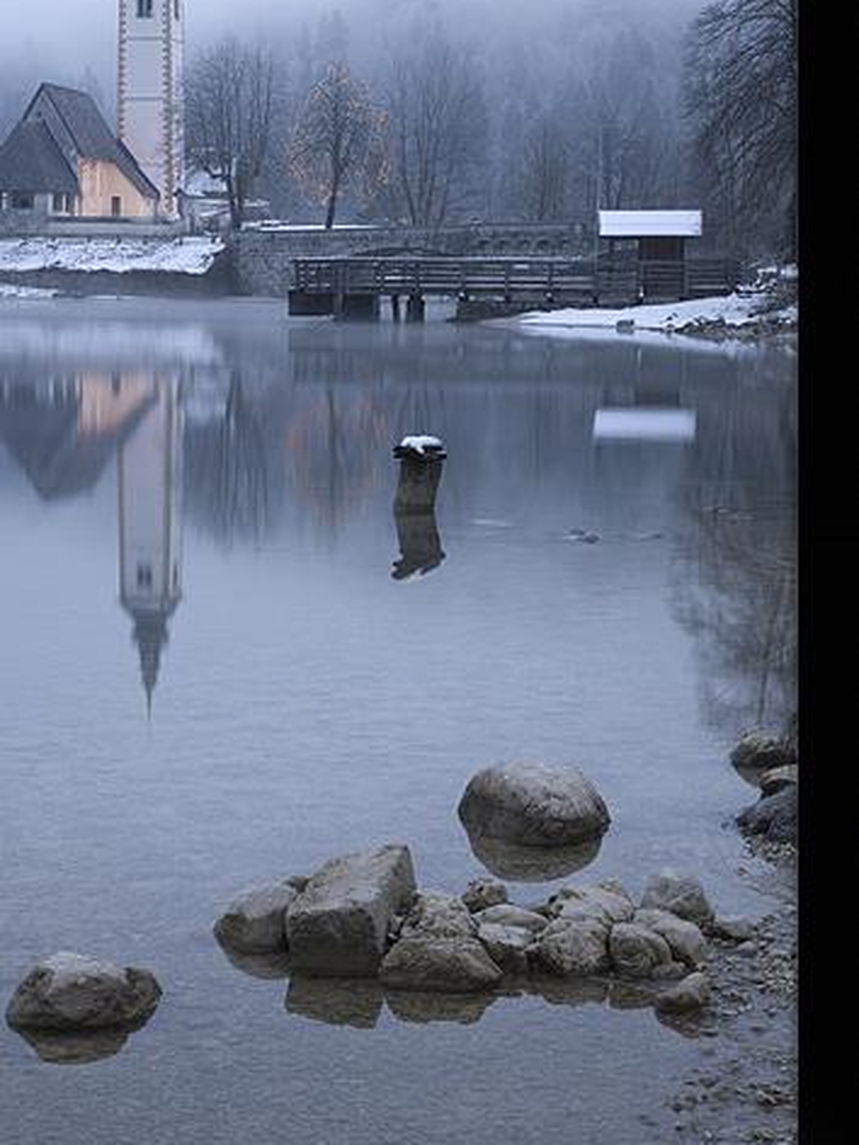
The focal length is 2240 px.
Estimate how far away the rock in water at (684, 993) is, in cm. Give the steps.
Edge pixels: (658, 1012), (710, 978)
Real size ≈ 16.0 cm
Apparent size = √((710 - 658)² + (1012 - 978)²) = 62 px
Distance from the camera = focal length × real size / apparent size = 2240 × 16.0 / 62 = 578.1 cm
